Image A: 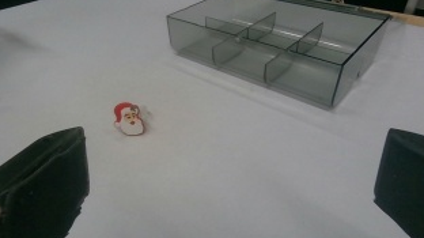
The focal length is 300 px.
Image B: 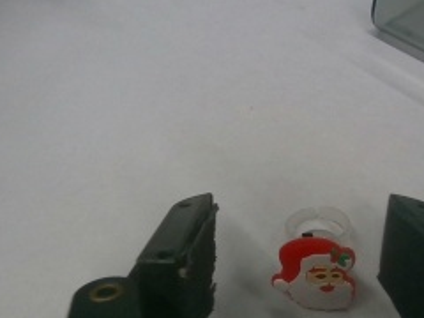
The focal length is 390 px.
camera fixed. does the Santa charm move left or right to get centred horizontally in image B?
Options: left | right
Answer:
left
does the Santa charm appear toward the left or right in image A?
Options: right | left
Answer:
left
